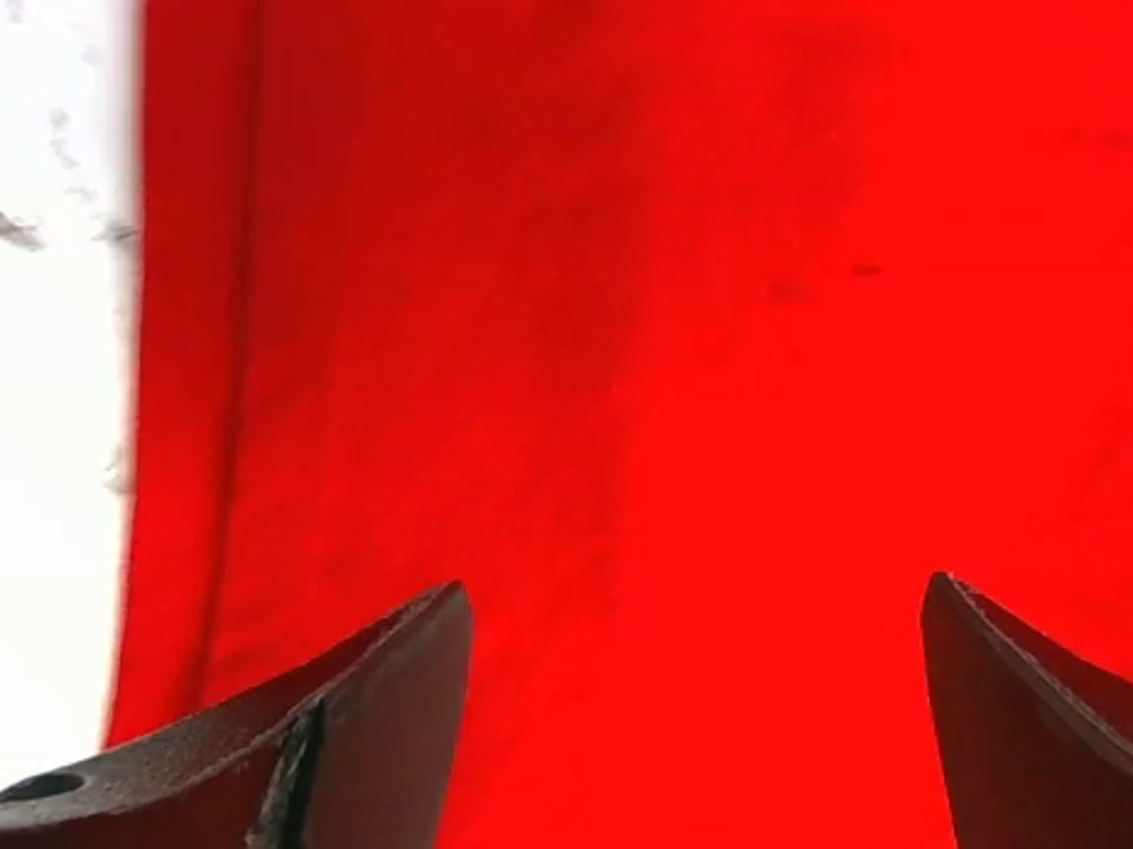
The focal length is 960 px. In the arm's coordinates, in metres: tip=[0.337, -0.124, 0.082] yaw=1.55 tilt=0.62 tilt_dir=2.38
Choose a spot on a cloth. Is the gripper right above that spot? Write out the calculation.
Cloth: at (685, 273)
Going straight down, the gripper lands at: (552, 447)
Gap right in the image ≈ 0.031 m
Gap up in the image ≈ 0.035 m
Image right, in the arm's axes = (cos(yaw), sin(yaw)) = (cos(1.55), sin(1.55)) = (0.021, 1.000)
Image up, in the arm's axes = (-sin(yaw), cos(yaw)) = (-1.000, 0.021)
Move = gap right * image right + gap up * image up = 0.031 * (0.021, 1.000) + 0.035 * (-1.000, 0.021) = (-0.034, 0.032) m
Goal = tip + move = (0.337, -0.124) + (-0.034, 0.032) = (0.303, -0.092) m
Distance to move = sqrt((-0.034)^2 + 0.032^2) = 0.047 m
Lined up (within 0.02 m)? 0.047 >= 0.02, so no
